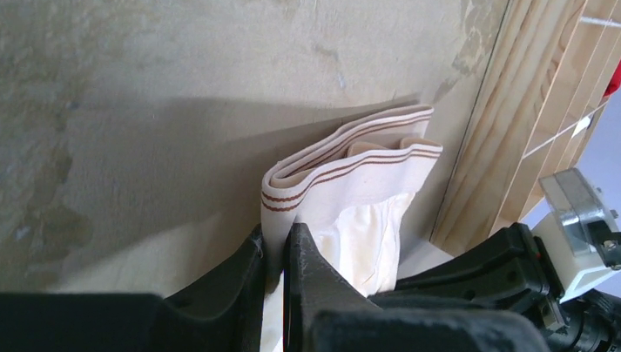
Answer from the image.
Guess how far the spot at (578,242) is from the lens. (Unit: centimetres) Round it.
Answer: Around 23 centimeters
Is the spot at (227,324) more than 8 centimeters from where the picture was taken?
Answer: No
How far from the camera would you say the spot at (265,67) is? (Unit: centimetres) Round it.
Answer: Around 14 centimeters
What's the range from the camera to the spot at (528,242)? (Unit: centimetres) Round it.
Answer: Around 27 centimeters
